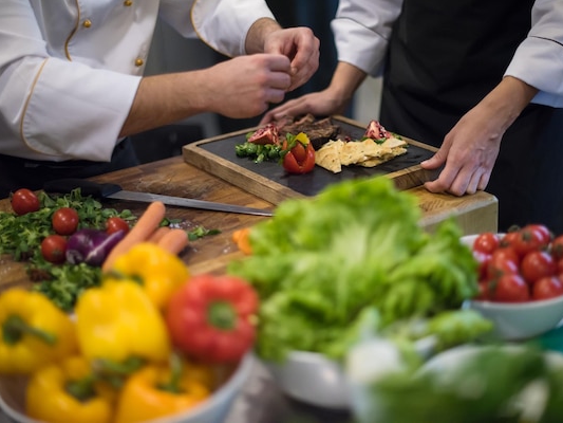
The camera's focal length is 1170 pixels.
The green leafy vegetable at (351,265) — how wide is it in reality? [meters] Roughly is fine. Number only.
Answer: 0.22
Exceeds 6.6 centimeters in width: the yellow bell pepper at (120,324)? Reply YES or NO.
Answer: YES.
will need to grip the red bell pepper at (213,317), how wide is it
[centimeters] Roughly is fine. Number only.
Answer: 8
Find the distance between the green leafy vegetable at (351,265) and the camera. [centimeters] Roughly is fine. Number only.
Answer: 108
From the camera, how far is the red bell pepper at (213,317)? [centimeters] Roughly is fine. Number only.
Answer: 103
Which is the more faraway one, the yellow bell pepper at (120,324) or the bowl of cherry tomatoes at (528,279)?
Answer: bowl of cherry tomatoes
